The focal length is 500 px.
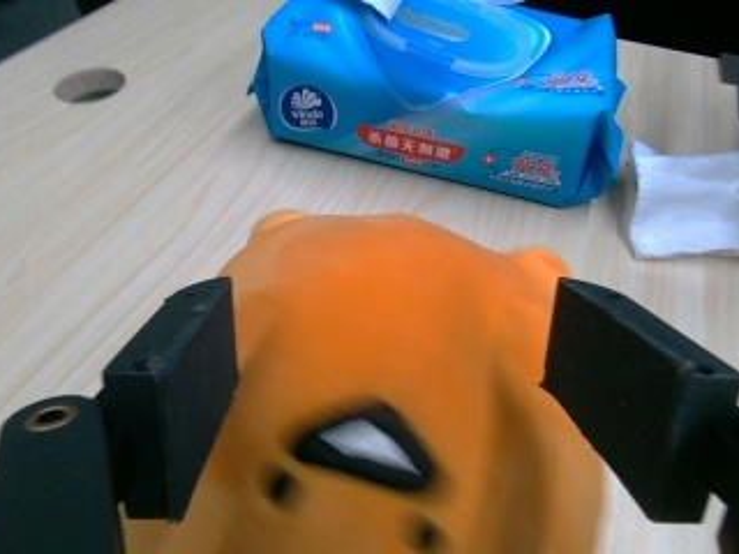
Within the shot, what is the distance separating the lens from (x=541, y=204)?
0.953 feet

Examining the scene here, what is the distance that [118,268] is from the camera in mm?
246

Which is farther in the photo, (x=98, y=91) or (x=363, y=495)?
(x=98, y=91)

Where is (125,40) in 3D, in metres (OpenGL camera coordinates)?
(-0.198, 0.193, -0.398)

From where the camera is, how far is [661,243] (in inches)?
10.43

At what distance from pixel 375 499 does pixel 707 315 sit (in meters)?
0.217

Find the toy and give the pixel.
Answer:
(402,335)

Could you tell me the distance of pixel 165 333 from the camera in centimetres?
7.5

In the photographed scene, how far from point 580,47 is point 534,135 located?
0.073 metres

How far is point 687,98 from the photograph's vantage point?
0.371 metres

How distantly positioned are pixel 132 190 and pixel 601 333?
0.888ft

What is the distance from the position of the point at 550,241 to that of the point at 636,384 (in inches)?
8.02

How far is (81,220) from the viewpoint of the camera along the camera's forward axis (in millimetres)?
267

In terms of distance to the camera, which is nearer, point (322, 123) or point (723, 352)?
point (723, 352)

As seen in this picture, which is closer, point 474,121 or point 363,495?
point 363,495

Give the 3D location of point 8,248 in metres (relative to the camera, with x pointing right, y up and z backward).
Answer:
(-0.188, 0.015, -0.252)

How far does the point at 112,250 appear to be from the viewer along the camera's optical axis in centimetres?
25.4

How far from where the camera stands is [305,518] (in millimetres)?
100
